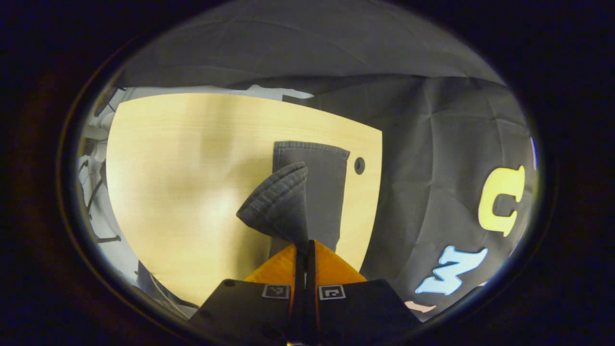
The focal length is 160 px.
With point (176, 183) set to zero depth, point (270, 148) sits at 0.105 meters.
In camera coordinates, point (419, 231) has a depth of 0.572 meters.
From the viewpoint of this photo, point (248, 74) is 0.685 meters away.
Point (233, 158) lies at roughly 0.289 meters from the camera.
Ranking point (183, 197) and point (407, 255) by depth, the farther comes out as point (407, 255).
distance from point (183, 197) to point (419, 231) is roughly 0.929 meters
